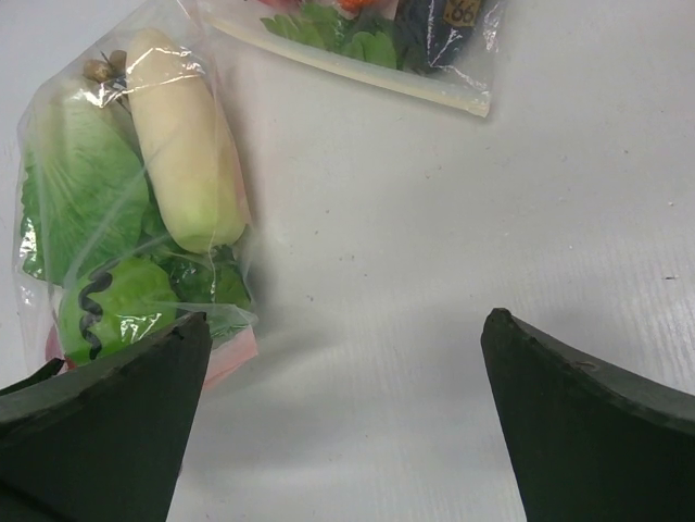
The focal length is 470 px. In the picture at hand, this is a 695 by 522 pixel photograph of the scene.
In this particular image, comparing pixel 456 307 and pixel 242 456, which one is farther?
pixel 242 456

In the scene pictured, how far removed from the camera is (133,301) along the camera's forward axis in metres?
0.268

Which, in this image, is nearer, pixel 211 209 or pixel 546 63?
pixel 546 63

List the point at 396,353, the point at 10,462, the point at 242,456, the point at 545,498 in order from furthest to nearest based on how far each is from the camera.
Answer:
the point at 242,456 > the point at 396,353 > the point at 545,498 > the point at 10,462

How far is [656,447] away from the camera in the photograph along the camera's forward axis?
6.6 cm

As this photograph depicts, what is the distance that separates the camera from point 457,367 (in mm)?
274

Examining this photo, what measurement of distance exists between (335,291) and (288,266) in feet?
0.145

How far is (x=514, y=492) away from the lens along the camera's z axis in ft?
0.821

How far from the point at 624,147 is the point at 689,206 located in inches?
1.71

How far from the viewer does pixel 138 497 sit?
0.326 feet

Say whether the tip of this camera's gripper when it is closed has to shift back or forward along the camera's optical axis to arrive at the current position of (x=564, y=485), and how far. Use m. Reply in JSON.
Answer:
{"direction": "back", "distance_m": 0.055}

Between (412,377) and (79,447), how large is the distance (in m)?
0.228

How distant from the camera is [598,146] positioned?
25.5 cm

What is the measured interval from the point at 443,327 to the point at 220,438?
19.2 cm

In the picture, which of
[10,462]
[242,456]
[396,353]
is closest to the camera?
[10,462]

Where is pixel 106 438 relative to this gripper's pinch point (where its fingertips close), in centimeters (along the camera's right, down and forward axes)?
(-4.4, 1.5, -6.3)

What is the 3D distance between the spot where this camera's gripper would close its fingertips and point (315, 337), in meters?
0.178

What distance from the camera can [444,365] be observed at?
0.278 m

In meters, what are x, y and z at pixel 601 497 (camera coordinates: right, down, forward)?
(0.044, 0.041, 0.081)

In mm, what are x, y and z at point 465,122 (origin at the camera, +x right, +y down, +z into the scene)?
(74, -87, 292)

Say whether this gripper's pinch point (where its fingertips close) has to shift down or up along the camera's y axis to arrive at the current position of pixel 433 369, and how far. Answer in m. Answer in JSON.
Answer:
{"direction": "down", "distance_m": 0.047}

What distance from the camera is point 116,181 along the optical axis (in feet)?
1.055

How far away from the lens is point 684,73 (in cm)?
24.1

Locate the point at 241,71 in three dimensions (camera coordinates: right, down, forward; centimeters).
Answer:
(-8.9, -16.0, 39.5)

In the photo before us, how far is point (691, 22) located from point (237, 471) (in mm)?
392

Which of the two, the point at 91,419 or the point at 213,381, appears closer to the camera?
the point at 91,419

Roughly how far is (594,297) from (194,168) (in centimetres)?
25.5
